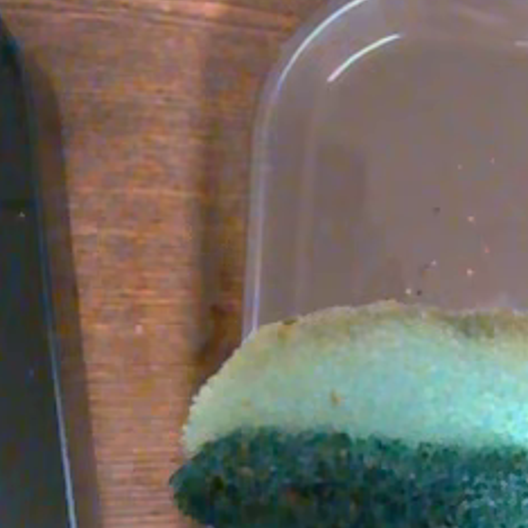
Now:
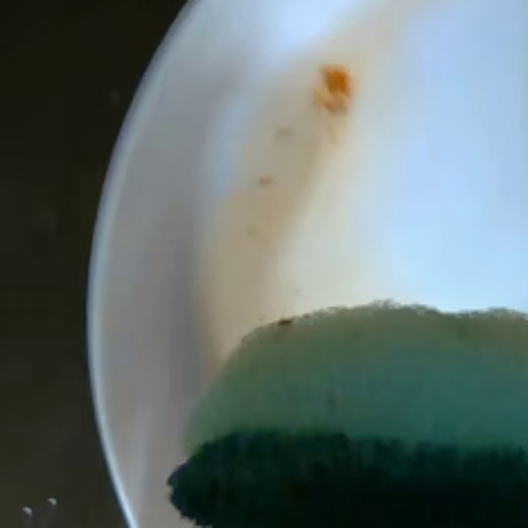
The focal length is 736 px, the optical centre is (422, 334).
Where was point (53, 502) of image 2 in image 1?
hidden
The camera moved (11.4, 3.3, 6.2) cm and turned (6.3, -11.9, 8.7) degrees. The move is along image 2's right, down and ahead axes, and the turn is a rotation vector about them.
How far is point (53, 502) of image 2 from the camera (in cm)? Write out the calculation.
In image 1: hidden, so can't triangulate
Estimated depth: about 15.4 cm
